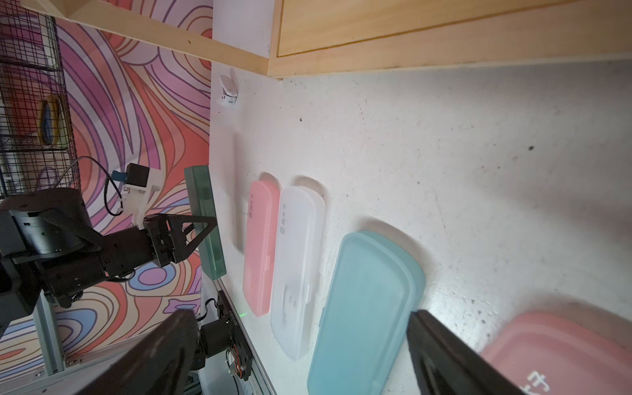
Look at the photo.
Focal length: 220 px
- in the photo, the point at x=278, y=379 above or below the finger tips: below
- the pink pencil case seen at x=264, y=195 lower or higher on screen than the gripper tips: higher
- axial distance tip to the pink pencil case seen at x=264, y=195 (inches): 9
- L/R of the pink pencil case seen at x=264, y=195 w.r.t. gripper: left
